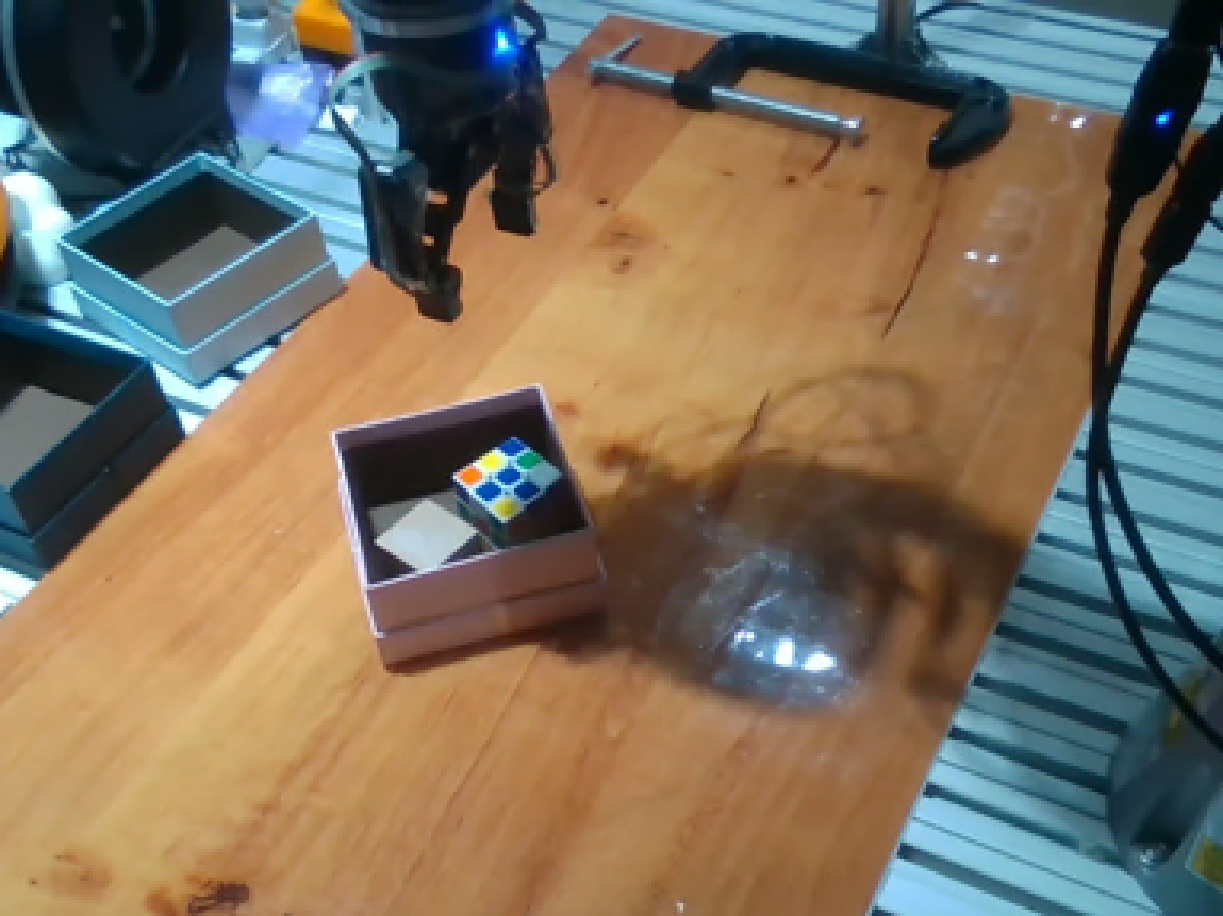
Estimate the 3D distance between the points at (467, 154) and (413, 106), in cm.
4.1
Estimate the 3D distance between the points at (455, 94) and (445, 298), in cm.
11.5
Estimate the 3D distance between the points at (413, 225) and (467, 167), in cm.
4.4
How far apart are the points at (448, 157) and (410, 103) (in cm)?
3.8
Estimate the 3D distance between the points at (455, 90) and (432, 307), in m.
0.121
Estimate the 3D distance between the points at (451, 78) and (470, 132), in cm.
5.4
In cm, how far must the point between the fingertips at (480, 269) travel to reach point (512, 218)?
4.3
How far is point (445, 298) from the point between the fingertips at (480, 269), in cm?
5.2
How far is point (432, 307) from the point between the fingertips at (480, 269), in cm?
5.8
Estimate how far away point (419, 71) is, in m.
0.699
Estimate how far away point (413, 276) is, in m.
0.749
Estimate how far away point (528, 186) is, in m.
0.827
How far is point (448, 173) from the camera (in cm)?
75.0
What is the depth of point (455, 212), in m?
0.756
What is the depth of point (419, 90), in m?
0.707
